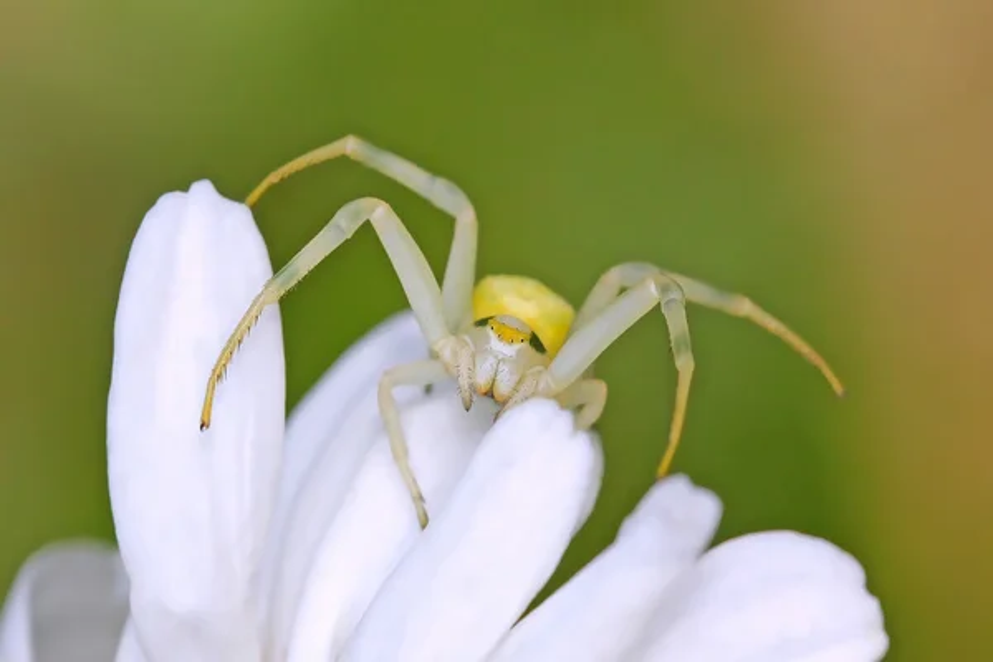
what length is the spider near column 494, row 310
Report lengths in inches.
0.8 inches
